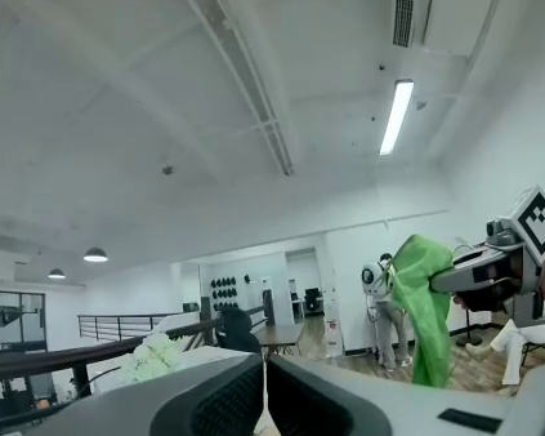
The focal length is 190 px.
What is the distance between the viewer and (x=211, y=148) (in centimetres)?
315.8

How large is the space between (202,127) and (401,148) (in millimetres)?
3356

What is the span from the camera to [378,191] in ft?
11.39

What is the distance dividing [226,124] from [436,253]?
304.1 centimetres

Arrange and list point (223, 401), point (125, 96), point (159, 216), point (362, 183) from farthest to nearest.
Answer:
1. point (159, 216)
2. point (362, 183)
3. point (125, 96)
4. point (223, 401)

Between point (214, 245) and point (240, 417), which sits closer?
point (240, 417)

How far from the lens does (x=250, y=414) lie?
68 mm

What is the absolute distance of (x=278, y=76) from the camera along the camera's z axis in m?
2.05

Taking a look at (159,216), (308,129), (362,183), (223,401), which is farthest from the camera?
(159,216)

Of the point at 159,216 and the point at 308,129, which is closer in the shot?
the point at 308,129

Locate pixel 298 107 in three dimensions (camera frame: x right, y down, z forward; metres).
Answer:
(0.359, -1.531, 2.603)

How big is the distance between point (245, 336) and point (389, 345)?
90.05 inches

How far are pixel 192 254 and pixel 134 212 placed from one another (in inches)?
72.97

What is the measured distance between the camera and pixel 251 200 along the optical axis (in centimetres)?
385.6

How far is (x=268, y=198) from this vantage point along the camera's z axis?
3.81 meters

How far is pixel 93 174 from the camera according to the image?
110.70 inches

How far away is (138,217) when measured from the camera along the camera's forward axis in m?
4.15

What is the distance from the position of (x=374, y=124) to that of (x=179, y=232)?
4162 millimetres

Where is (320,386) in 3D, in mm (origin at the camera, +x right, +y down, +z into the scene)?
(20, 66, 58)

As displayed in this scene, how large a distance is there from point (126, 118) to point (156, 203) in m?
2.21

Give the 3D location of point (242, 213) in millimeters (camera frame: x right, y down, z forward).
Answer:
(-578, -95, 3808)

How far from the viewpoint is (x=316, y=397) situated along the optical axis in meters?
0.06

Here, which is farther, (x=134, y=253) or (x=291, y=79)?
(x=134, y=253)
